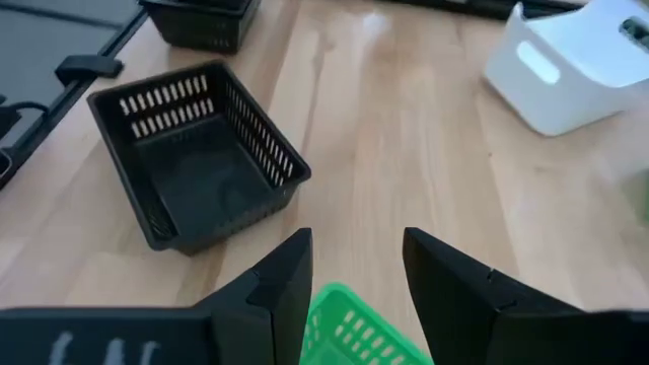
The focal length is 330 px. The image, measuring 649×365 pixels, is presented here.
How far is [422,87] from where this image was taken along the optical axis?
39.0cm

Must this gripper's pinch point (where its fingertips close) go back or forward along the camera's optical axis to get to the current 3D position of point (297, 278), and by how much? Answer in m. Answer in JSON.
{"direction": "back", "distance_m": 0.034}

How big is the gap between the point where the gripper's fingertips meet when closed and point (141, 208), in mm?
157

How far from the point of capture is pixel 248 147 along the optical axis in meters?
0.296

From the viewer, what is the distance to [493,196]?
0.305 meters

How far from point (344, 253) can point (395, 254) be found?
0.041 meters

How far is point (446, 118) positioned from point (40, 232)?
38.2 cm

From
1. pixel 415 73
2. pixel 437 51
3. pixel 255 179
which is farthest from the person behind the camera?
pixel 437 51

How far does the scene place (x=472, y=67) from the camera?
1.402 feet

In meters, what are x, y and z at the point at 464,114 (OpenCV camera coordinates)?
(0.158, -0.079, 0.371)

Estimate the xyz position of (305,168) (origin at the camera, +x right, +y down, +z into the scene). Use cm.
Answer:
(-1.4, -1.0, 23.1)

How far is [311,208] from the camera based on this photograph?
0.275 meters

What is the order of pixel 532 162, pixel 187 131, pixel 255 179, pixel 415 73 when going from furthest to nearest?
pixel 415 73
pixel 532 162
pixel 187 131
pixel 255 179

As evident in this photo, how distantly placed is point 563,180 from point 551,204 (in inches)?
1.54

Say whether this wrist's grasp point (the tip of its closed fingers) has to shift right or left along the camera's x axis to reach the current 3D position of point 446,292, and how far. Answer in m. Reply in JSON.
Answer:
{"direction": "right", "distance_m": 0.017}

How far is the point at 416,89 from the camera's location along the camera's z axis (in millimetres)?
386

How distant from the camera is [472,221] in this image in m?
0.285

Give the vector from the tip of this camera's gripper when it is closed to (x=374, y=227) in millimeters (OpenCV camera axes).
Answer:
(29, 18, 162)

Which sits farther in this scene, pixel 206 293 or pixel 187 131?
pixel 187 131

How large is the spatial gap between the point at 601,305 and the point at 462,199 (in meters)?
0.129

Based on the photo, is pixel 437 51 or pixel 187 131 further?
pixel 437 51

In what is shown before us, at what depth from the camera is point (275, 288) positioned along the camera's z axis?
0.210 feet

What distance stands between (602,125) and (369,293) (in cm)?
36.5

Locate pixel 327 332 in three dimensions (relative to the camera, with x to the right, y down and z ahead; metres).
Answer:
(0.000, 0.094, 0.206)

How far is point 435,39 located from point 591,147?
0.238 m

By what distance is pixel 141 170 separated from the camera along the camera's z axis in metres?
0.274

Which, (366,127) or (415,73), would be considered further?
(415,73)
